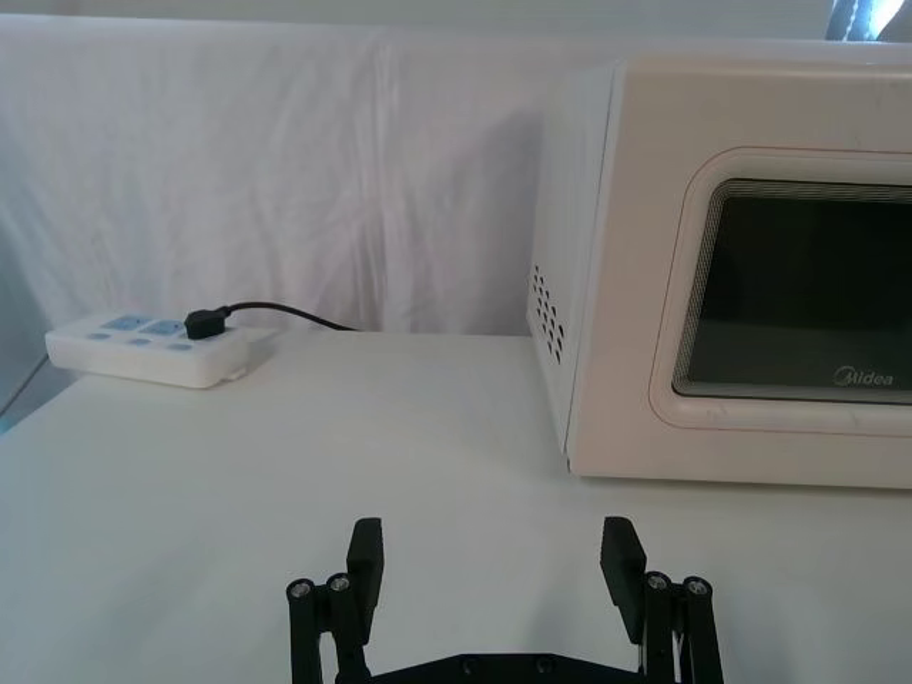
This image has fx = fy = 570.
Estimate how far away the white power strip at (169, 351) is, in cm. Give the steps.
Actual size ≈ 17.9 cm
Edge pixels: (46, 335), (246, 362)
Size in the image = √((246 - 46)² + (362 - 335)²) = 202 px
Distance = focal length × actual size / size in the image = 570 × 17.9 / 202 = 50.5 cm
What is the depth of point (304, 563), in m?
0.30
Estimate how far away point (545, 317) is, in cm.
49.8
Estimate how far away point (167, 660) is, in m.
0.24
